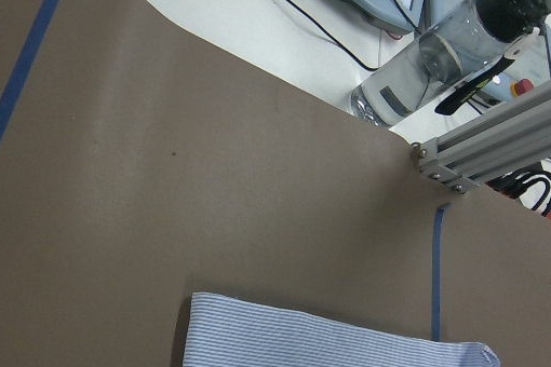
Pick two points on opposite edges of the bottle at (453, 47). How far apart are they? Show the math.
Actual size ~ 6.7 cm
Opposite edges: (435, 24), (473, 72)
Size in pixels = sqrt((473 - 435)**2 + (72 - 24)**2) = 61 px
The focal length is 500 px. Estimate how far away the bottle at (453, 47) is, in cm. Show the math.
Distance from the camera = focal length * actual size / size in pixels = 500 * 6.7 / 61 = 54.9 cm
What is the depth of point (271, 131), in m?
0.436
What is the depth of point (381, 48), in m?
0.712
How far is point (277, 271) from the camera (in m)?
0.396
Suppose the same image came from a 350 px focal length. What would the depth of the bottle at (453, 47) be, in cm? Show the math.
Distance from the camera = focal length * actual size / size in pixels = 350 * 6.7 / 61 = 38.4 cm
